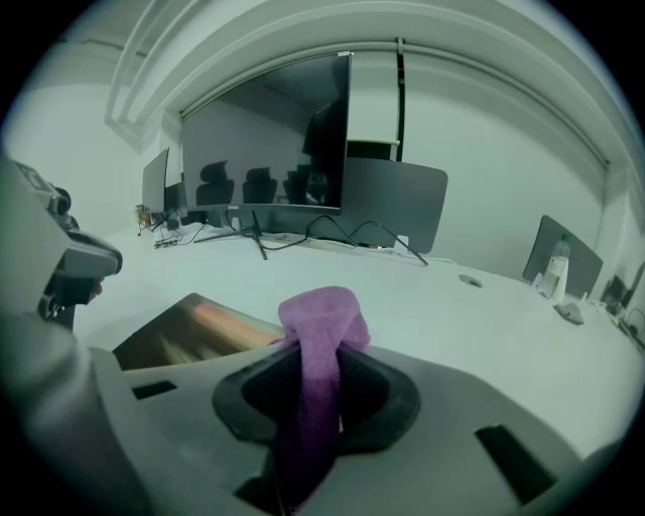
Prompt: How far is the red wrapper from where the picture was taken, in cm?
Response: no red wrapper in view

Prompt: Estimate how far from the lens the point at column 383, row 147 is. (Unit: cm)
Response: 54.7

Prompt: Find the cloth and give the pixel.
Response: column 323, row 321

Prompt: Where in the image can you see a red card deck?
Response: red card deck not found

